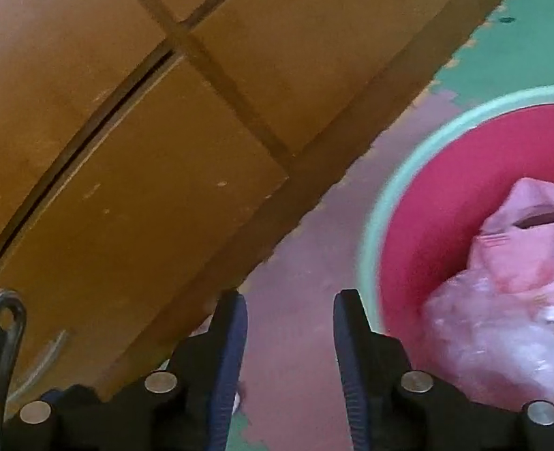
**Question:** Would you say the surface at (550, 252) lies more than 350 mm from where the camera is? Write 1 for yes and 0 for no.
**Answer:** 0

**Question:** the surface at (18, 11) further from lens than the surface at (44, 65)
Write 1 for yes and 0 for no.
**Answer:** 0

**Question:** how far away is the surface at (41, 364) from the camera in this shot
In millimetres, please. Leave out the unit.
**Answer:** 432

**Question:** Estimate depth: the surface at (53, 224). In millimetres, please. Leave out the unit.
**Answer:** 365

